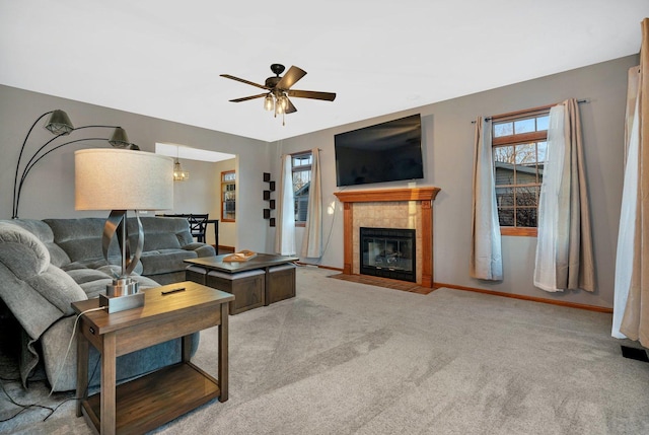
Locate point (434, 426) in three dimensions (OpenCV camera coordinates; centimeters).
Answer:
(52, 100, 147)

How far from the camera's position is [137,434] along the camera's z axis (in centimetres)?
132

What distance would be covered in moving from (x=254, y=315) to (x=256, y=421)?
162cm

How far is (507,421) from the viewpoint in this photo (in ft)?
4.94

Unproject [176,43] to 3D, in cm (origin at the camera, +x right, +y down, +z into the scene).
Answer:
(-138, -163, 287)

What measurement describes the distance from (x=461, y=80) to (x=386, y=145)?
1.41 metres

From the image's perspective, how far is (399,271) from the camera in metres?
4.69

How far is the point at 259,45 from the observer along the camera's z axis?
2.89 meters

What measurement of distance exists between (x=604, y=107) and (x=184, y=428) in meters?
4.52

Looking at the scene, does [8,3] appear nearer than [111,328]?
No

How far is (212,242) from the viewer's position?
8883 mm

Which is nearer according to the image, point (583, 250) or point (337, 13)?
point (337, 13)

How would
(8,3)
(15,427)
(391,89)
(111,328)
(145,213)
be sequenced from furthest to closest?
(145,213) > (391,89) > (8,3) > (15,427) > (111,328)

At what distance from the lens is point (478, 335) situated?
102 inches

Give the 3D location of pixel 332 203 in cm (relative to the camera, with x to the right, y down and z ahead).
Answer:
(14, -26, 565)

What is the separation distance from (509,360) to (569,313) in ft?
5.12

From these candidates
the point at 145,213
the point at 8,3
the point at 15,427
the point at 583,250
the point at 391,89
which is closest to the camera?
the point at 15,427

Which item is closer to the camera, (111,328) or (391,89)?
(111,328)

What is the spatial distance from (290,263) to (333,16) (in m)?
2.56

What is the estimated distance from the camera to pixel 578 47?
115 inches

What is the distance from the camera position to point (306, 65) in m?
3.28

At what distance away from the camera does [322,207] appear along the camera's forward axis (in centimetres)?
579

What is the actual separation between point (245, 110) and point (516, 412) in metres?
4.61
